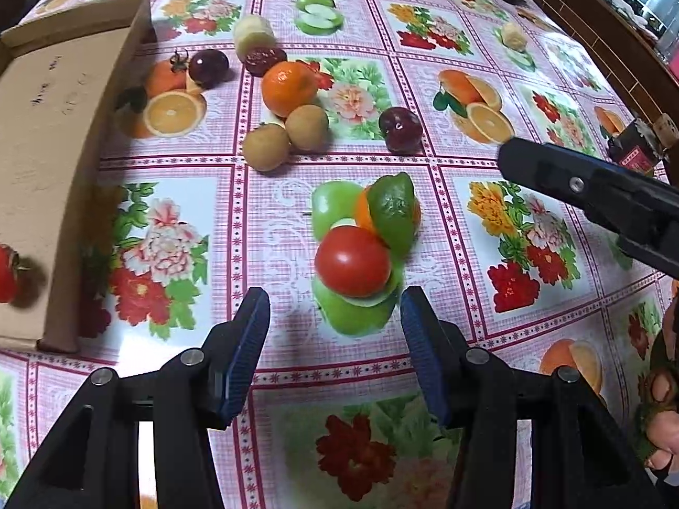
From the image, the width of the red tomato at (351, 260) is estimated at 0.03 m.
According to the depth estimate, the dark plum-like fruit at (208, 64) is 0.20 m from the camera.
